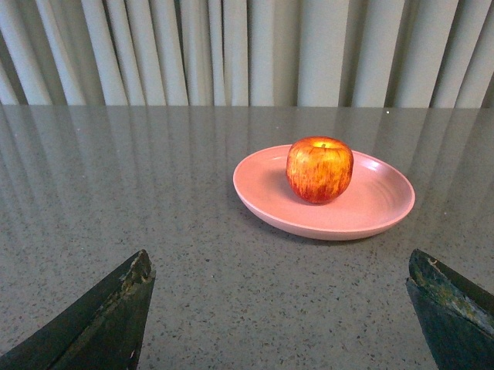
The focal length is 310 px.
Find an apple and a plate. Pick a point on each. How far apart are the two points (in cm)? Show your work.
Apple: at (319, 161), depth ≈ 30.2 cm
Plate: at (378, 198), depth ≈ 34.5 cm
Gap across the image ≈ 8.5 cm
Depth gap = 34.5 - 30.2 = 4.3 cm
Distance = √(gap across the image² + depth gap²) = √(8.5² + 4.3²) = 9.5 cm
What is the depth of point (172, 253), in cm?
27.8
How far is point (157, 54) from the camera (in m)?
0.65
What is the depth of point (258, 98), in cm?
70.6
